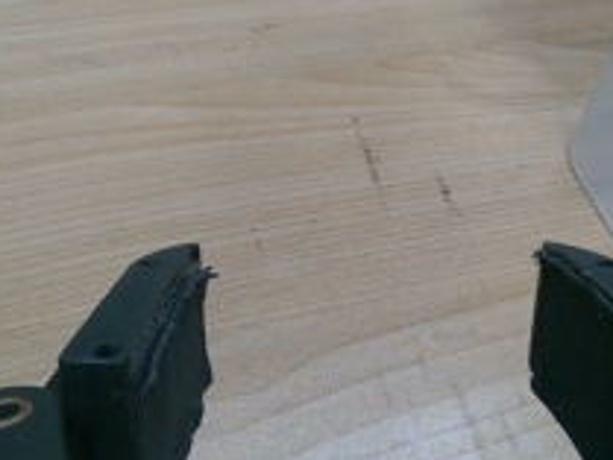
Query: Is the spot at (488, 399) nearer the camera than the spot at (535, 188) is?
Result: yes
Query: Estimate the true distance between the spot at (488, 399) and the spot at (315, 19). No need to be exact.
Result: approx. 16 centimeters
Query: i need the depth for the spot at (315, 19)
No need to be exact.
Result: approx. 26 centimeters
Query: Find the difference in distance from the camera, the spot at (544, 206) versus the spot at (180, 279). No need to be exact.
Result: approx. 12 centimeters
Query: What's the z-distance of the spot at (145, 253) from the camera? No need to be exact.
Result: approx. 19 centimeters
